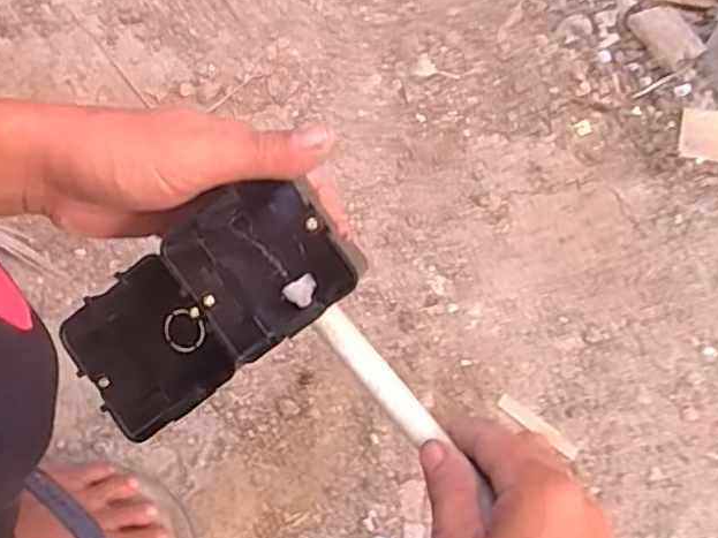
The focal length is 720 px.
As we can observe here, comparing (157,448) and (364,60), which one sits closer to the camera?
(157,448)

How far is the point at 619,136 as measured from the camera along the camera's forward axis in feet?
2.440

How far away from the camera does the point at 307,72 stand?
0.753 m

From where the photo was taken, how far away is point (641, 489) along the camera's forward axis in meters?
0.599

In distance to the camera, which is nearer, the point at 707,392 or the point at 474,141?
the point at 707,392

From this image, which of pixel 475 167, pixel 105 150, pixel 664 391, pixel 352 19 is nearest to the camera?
pixel 105 150

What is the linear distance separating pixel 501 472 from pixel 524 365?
34.4 cm

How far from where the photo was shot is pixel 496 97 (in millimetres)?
753

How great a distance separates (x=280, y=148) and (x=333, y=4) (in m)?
0.559

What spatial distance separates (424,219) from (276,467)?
10.50 inches

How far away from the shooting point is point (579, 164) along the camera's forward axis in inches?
28.50

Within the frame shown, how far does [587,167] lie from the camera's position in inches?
28.48

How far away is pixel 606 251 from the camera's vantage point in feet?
2.238

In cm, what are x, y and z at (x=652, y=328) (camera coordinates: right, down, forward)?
(26.3, 5.3, 65.3)

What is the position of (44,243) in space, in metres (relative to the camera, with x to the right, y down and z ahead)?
(-0.291, -0.023, 0.657)

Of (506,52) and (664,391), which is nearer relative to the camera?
(664,391)

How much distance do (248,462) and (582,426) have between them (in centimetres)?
28.1

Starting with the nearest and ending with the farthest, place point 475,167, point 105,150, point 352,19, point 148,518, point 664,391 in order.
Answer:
point 105,150 < point 148,518 < point 664,391 < point 475,167 < point 352,19

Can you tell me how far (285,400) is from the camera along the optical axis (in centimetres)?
60.3

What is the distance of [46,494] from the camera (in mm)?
526

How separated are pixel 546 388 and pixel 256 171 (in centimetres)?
41.9

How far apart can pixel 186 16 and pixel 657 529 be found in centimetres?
67.3

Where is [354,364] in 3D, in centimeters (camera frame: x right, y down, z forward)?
(-0.2, 4.6, 34.4)
